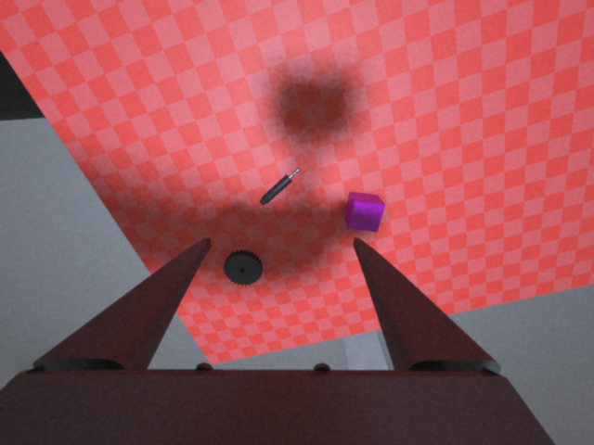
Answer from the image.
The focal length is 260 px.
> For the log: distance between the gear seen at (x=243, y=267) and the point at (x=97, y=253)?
~122.5 centimeters
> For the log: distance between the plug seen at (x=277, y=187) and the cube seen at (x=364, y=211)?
~8.9 centimeters
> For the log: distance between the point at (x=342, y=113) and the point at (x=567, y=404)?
~243.6 centimeters
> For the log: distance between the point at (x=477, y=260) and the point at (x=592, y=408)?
~234.8 centimeters
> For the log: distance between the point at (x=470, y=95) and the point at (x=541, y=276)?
~24.2 centimeters
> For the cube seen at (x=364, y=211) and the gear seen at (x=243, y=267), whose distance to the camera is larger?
I think the gear.
